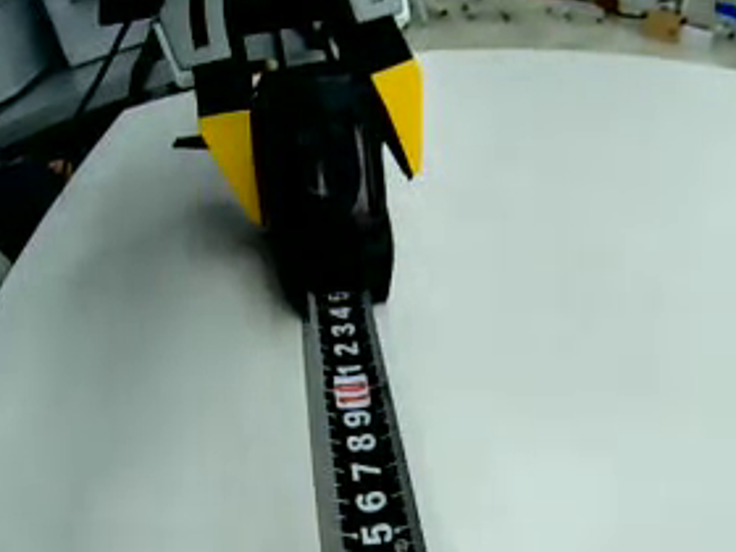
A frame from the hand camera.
<question>what's the real distance the spot at pixel (x=203, y=235) to the blade at (x=371, y=484)
I need it in inches. A rough figure will do.</question>
<answer>Looks like 7 inches.</answer>
<question>Say the depth of the blade at (x=371, y=484). I need it in inches. A rough figure will do.</question>
<answer>Roughly 6 inches from the viewpoint.</answer>
<question>What depth would a depth sensor at the camera report for the spot at pixel (x=98, y=214)? I need it in inches. A rough figure will do.</question>
<answer>The spot at pixel (x=98, y=214) sits about 13 inches away.</answer>
<question>Give me the range from the camera to the spot at pixel (x=624, y=521). I need it in inches. A rough figure will do.</question>
<answer>The spot at pixel (x=624, y=521) sits about 5 inches away.</answer>
<question>Work out how far the spot at pixel (x=566, y=32) is from the camera's viewpoint. I need it in inches. A rough figure will do.</question>
<answer>It's about 133 inches away.</answer>
<question>I want to know how far the spot at pixel (x=624, y=521) is from the spot at pixel (x=214, y=327). I need it in inches. A rough figure will do.</question>
<answer>Roughly 7 inches.</answer>
<question>Between the spot at pixel (x=43, y=537) and the spot at pixel (x=214, y=327), how much farther out is the latter? I need it in inches. A rough figure will do.</question>
<answer>Close to 3 inches.</answer>
